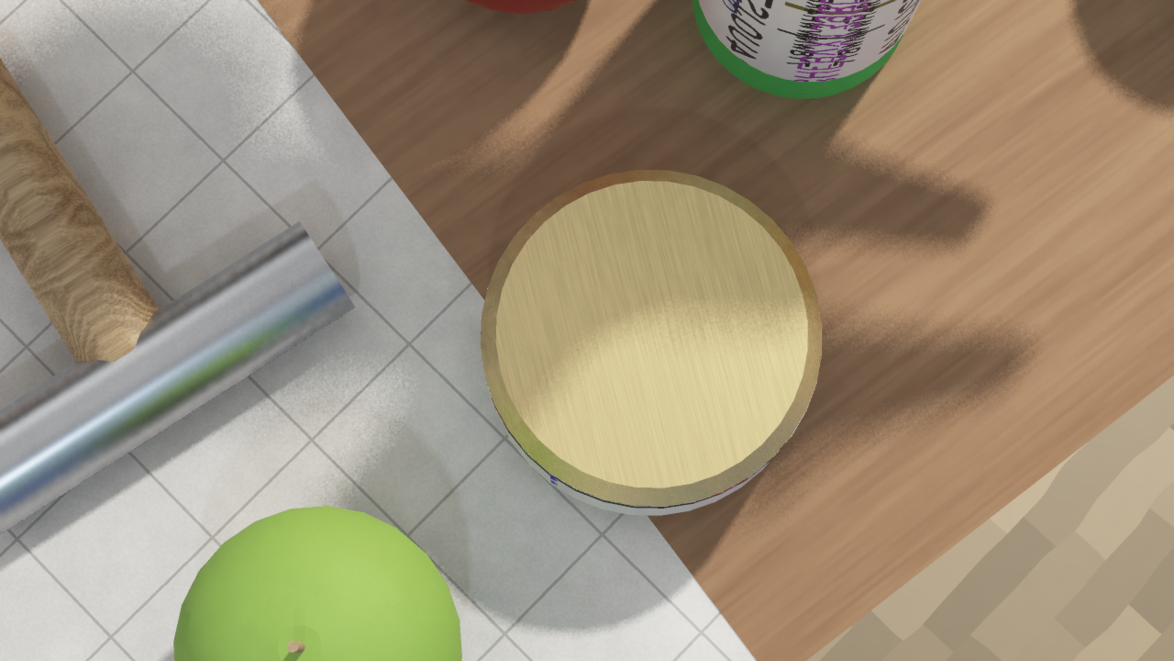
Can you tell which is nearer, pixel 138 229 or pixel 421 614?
pixel 421 614

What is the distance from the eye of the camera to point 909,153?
1.658 ft

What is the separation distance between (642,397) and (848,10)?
10.5cm

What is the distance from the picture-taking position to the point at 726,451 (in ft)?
1.493

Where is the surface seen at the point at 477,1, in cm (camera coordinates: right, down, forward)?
(-2.8, -8.5, 48.4)

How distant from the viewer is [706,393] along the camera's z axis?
0.458m

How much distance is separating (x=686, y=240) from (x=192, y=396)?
0.429 ft

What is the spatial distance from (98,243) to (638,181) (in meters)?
0.139

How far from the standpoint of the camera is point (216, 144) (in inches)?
19.90

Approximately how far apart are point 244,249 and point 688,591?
149 millimetres

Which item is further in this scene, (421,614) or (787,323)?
(787,323)

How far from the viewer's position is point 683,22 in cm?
51.2

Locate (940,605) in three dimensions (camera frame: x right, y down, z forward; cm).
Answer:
(20.9, 16.2, 110.4)

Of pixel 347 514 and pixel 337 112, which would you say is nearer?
pixel 347 514

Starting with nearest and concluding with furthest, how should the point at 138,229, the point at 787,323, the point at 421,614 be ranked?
the point at 421,614
the point at 787,323
the point at 138,229

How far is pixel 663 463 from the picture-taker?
455 millimetres

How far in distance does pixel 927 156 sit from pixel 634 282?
97 millimetres

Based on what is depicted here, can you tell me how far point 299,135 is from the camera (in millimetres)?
506

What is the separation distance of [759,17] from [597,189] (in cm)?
5.8

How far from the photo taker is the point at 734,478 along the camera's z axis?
457 millimetres

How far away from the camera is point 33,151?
0.481 metres

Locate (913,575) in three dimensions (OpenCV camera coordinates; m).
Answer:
(0.084, 0.063, 0.485)

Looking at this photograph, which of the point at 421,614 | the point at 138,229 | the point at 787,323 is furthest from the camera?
the point at 138,229
